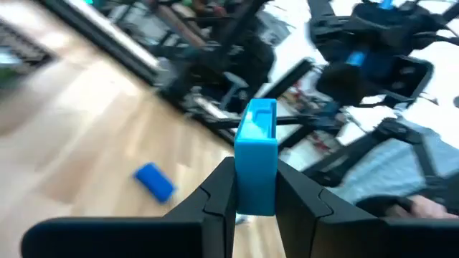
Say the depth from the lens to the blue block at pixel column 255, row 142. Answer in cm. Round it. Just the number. 9
